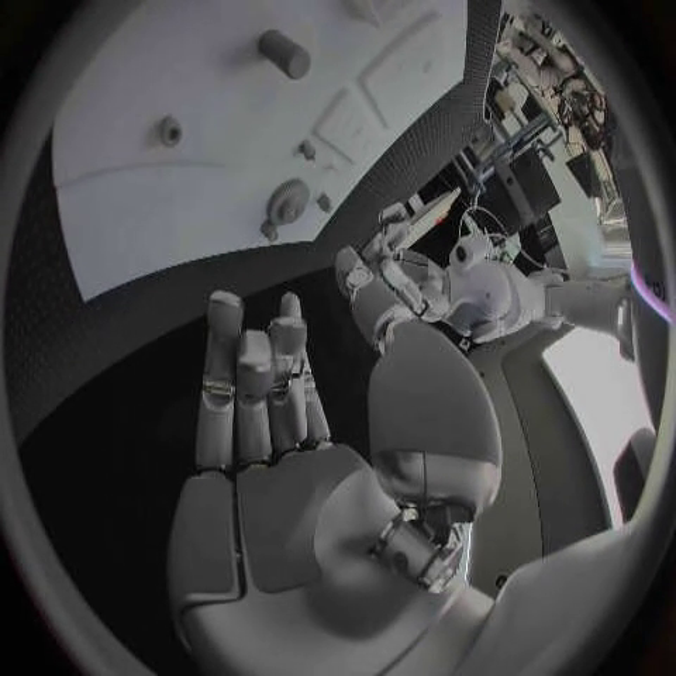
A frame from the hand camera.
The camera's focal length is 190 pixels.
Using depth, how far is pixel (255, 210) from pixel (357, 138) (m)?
0.148 m
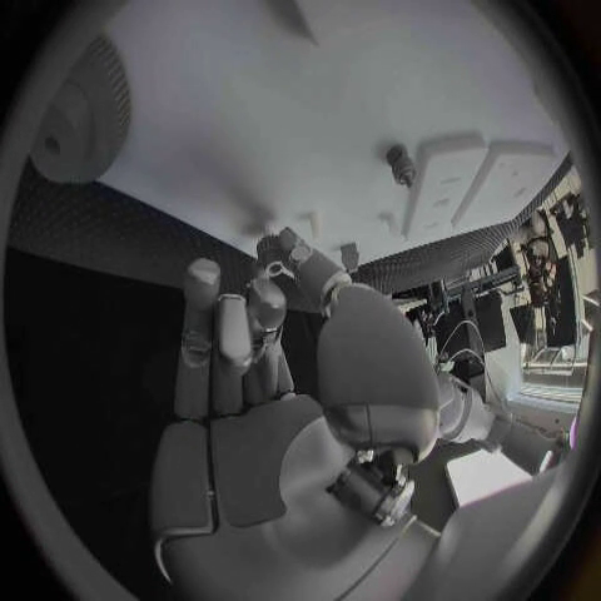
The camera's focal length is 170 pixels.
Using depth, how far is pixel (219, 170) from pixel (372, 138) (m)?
0.084 m
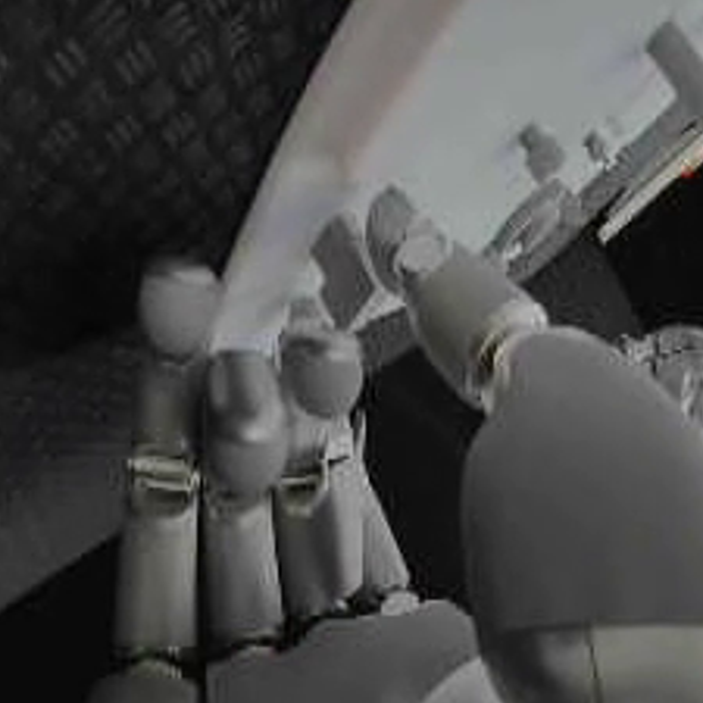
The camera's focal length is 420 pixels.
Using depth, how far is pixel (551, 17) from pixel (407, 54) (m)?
0.040 m
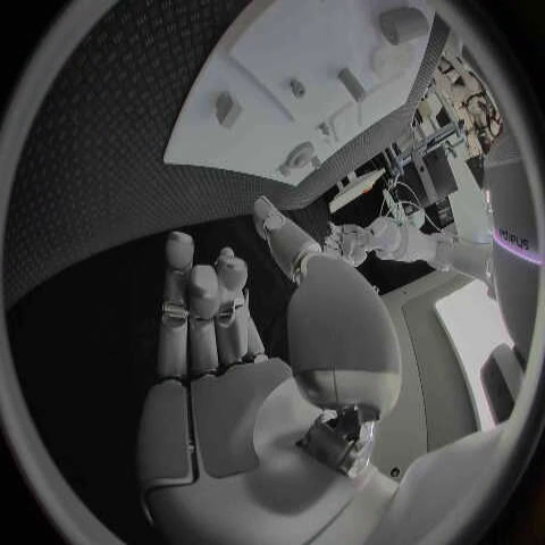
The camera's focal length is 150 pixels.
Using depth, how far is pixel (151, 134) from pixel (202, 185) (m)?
0.118 m
